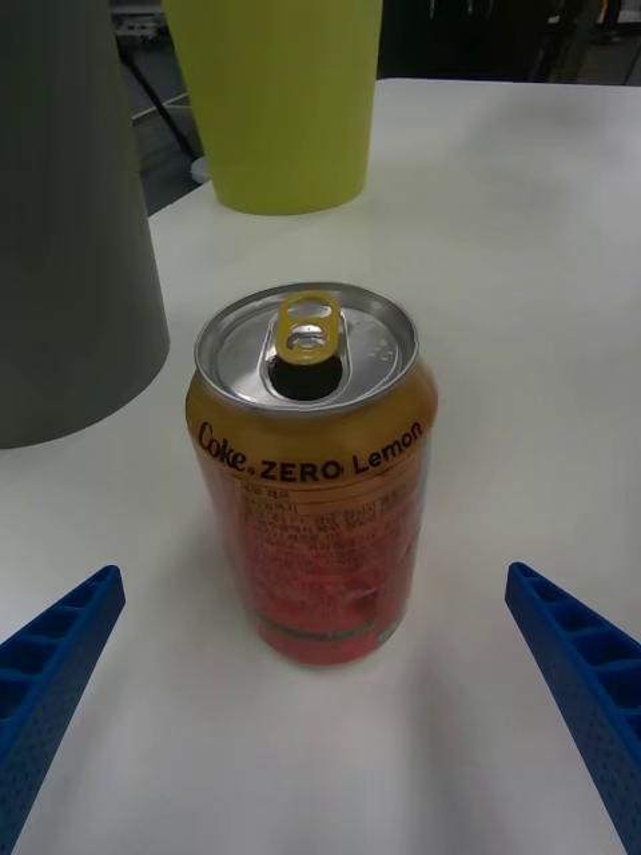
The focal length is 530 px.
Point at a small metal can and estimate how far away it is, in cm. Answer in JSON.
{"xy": [313, 441], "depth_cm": 11.5}
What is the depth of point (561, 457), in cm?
26.7
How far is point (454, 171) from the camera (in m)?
0.56
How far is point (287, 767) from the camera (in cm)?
17.5
